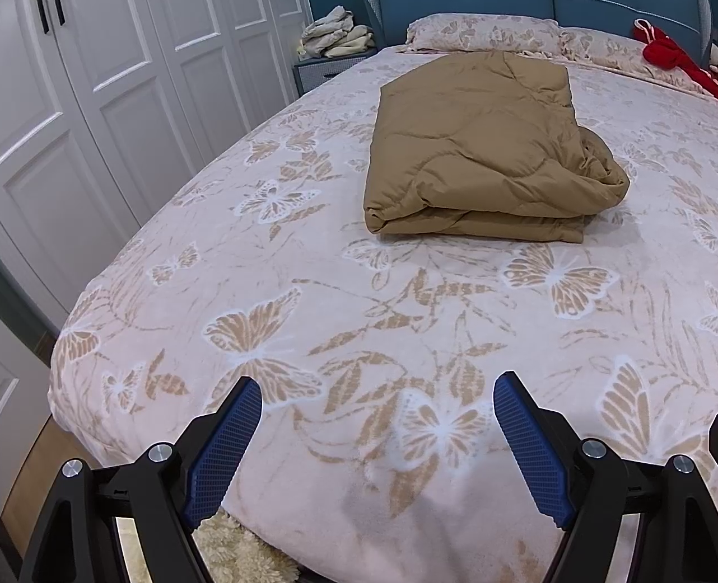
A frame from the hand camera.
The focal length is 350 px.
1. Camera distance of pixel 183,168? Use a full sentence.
The camera is separated from pixel 183,168 by 45.1 inches.
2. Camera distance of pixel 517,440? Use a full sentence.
The camera is separated from pixel 517,440 by 3.4 inches.
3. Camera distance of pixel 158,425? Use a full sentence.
The camera is separated from pixel 158,425 by 9.1 inches.
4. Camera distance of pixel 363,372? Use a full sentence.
The camera is separated from pixel 363,372 by 9.4 inches.
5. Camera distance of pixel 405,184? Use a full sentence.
The camera is separated from pixel 405,184 by 11.6 inches.
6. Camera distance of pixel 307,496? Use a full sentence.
The camera is separated from pixel 307,496 by 7.4 inches.
